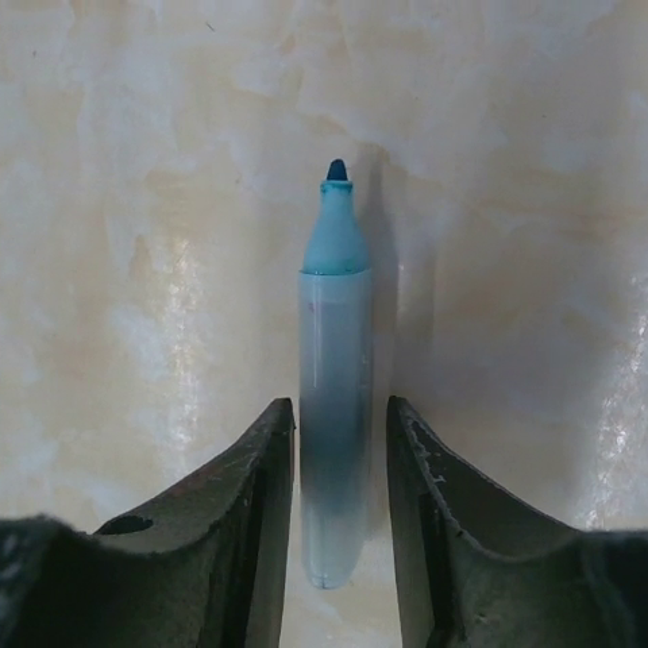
<question>How much more must the gripper move forward for its fingers to be level with the light-blue pen at (335, 282)?
A: 0.4in B: 1.6in C: 0.8in</question>
<answer>A</answer>
<question>With a tolerance of 2in, is the gripper pointed at the light-blue pen at (335, 282)?
A: No B: Yes</question>
<answer>B</answer>
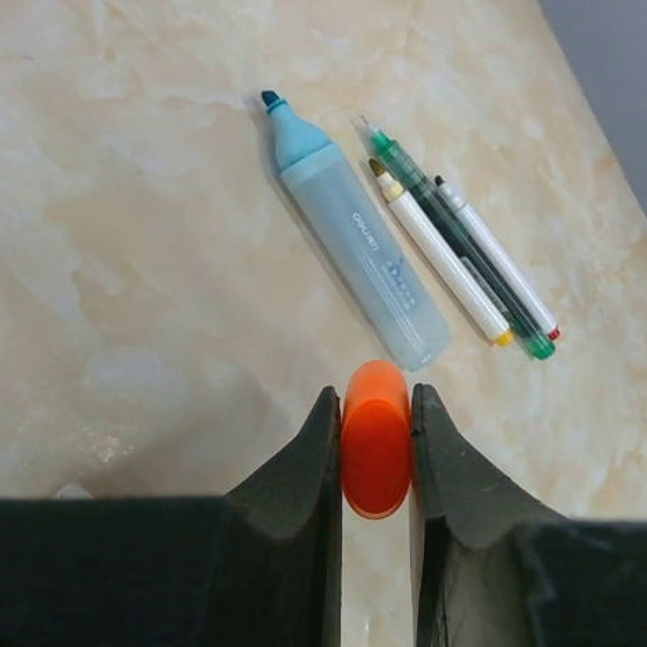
<question>How much more must the gripper move forward for its fingers to be level with the light-blue pen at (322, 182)?
A: 4.6in B: 2.9in</question>
<answer>B</answer>
<question>With a tolerance of 0.38in, is the gripper pointed at the light-blue pen?
A: No B: Yes</question>
<answer>A</answer>
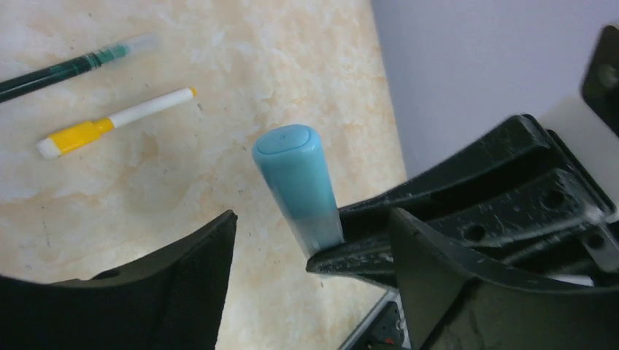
<question>How much more must the gripper move forward for its fingers to be level with the small white cap at (48, 149)?
A: 1.9in B: 4.0in C: 18.6in D: 8.6in</question>
<answer>A</answer>
